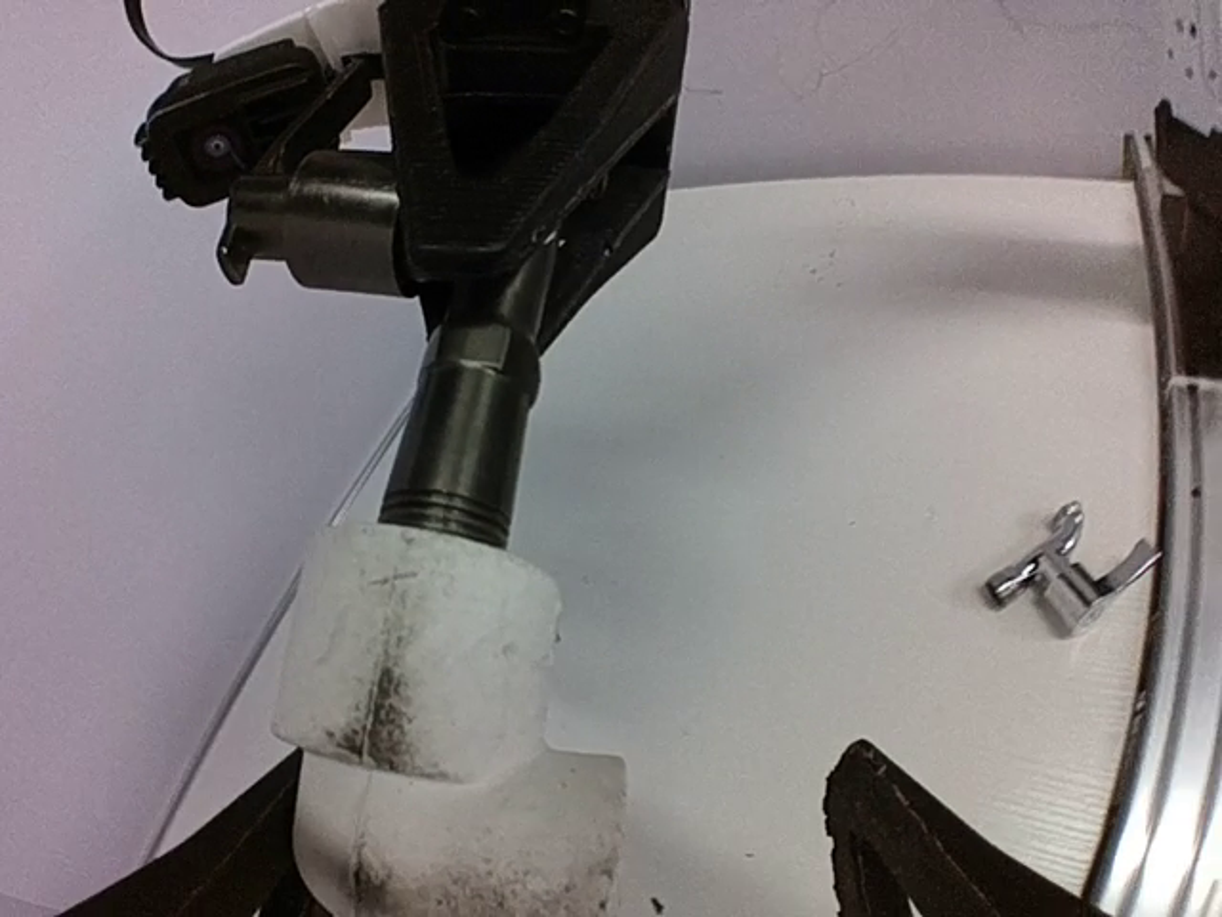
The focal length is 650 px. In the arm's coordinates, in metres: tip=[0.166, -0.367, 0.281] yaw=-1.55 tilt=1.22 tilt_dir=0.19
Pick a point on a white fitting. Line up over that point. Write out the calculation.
White fitting: pixel (424, 673)
Where the gripper would land: (596, 776)
Gap right in the picture ≈ -0.002 m
Gap up in the picture ≈ 0.002 m
Picture right, in the arm's axes = (cos(yaw), sin(yaw)) = (cos(-1.55), sin(-1.55)) = (0.021, -1.000)
Picture up, in the arm's axes = (-sin(yaw), cos(yaw)) = (1.000, 0.021)
Move = gap right · picture right + gap up · picture up = -0.002 · (0.021, -1.000) + 0.002 · (1.000, 0.021) = (0.002, 0.002) m
Target = tip + move = (0.166, -0.367) + (0.002, 0.002) = (0.168, -0.365) m
Length of the move = √(0.002² + 0.002²) = 0.003 m
Lined up to begin with (within 0.02 m)? 0.003 < 0.02, so yes
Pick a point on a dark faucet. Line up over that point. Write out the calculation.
Dark faucet: pixel (463, 432)
Where the gripper would land: (596, 776)
Gap right in the picture ≈ 0.000 m
Gap up in the picture ≈ 0.036 m
Picture right, in the arm's axes = (cos(yaw), sin(yaw)) = (cos(-1.55), sin(-1.55)) = (0.021, -1.000)
Picture up, in the arm's axes = (-sin(yaw), cos(yaw)) = (1.000, 0.021)
Move = gap right · picture right + gap up · picture up = 0.000 · (0.021, -1.000) + 0.036 · (1.000, 0.021) = (0.036, 0.001) m
Target = tip + move = (0.166, -0.367) + (0.036, 0.001) = (0.202, -0.366) m
Length of the move = √(0.036² + 0.001²) = 0.036 m
Lined up to begin with (within 0.02 m)? 0.036 ≥ 0.02, so no
